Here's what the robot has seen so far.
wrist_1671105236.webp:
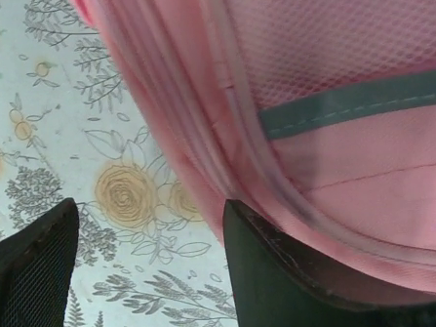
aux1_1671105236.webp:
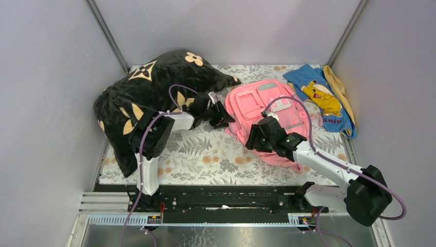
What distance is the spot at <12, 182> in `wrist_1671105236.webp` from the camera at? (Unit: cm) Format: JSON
{"answer_cm": 26.1}

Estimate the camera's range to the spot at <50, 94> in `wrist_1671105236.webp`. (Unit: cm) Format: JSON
{"answer_cm": 23.6}

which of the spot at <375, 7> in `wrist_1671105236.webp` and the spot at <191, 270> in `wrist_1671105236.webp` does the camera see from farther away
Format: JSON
{"answer": "spot at <191, 270> in `wrist_1671105236.webp`"}

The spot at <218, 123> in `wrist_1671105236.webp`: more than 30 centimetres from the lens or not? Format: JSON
{"answer": false}

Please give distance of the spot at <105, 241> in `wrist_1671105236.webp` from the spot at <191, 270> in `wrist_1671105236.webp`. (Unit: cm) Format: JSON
{"answer_cm": 5.7}

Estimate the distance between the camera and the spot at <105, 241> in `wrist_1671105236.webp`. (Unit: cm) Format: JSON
{"answer_cm": 25.5}

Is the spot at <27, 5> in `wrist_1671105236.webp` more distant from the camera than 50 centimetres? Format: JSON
{"answer": false}

